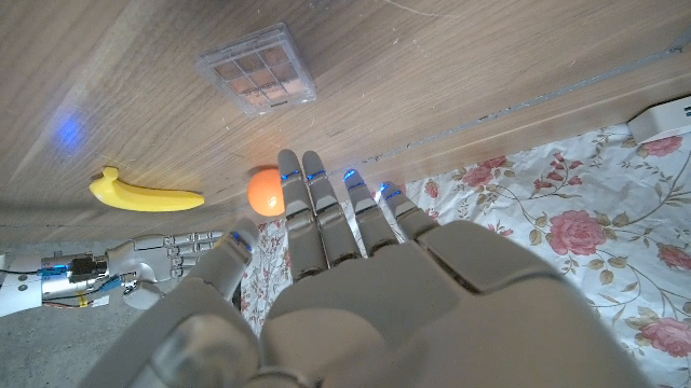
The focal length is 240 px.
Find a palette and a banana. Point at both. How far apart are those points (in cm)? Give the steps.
Palette: pixel (259, 79), depth ≈ 19.6 cm
Banana: pixel (146, 193), depth ≈ 39.7 cm
Offset across the image ≈ 26.5 cm
Depth offset = 39.7 - 19.6 = 20.1 cm
Straight-line distance = √(offset across the image² + depth offset²) = √(26.5² + 20.1²) = 33.3 cm
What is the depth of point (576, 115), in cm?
40.2
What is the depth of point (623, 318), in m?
0.420
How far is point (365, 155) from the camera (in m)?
0.421
